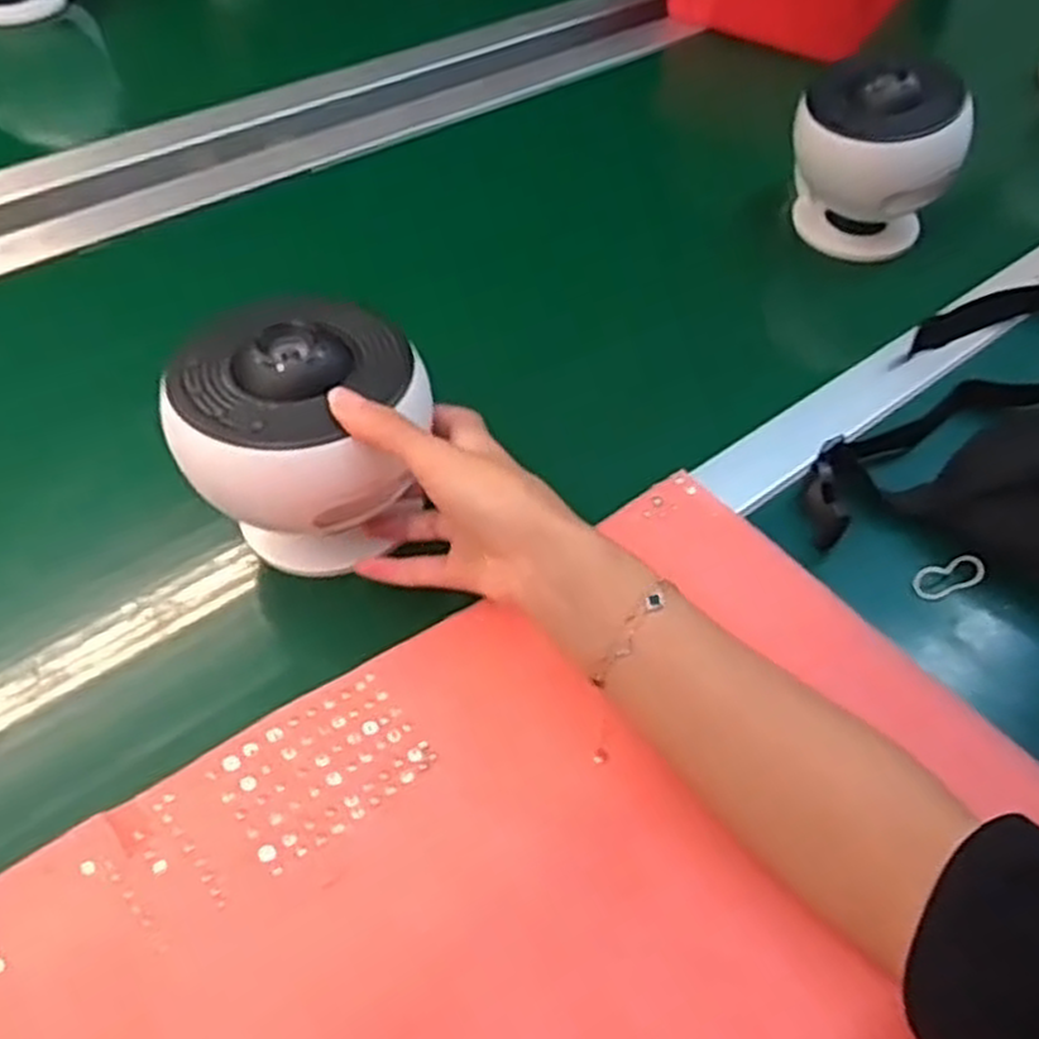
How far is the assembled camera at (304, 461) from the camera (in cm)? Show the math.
Edges: (299, 298), (300, 577)
True span ≈ 13.4 cm
Span in the image = √((300 - 299)² + (577 - 298)²) = 279 px
Focal length ≈ 900 px
Depth = focal length × true span / span in the image = 900 × 13.4 / 279 = 43.2 cm
